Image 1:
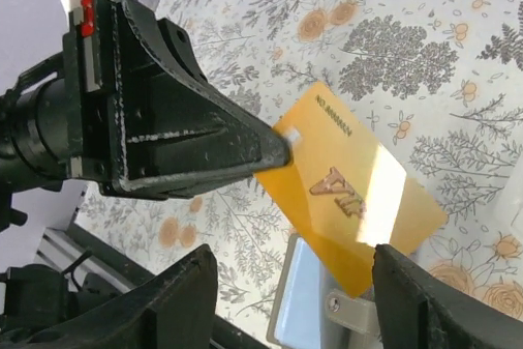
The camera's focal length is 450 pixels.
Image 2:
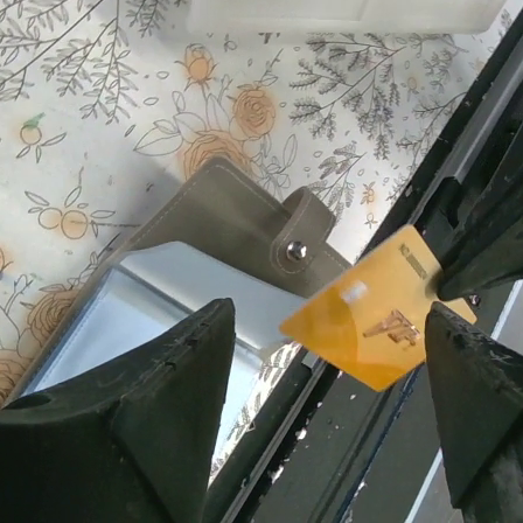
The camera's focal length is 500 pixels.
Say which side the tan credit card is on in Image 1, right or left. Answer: Right
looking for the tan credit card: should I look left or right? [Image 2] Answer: Right
